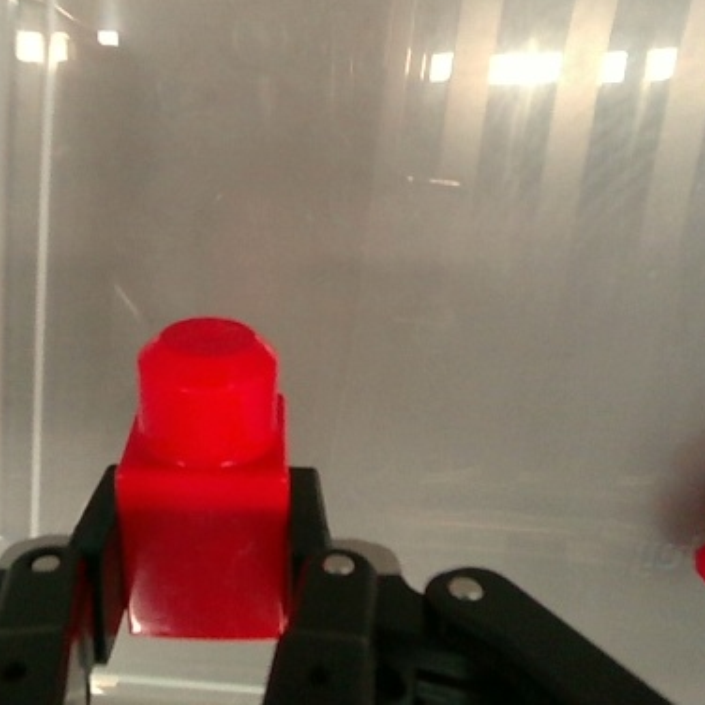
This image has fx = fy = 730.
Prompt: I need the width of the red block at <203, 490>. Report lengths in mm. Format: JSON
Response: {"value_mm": 33}

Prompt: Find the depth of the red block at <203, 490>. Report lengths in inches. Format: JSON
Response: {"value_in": 5.3}

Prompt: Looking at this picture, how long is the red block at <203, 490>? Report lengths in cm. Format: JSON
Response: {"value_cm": 6.3}

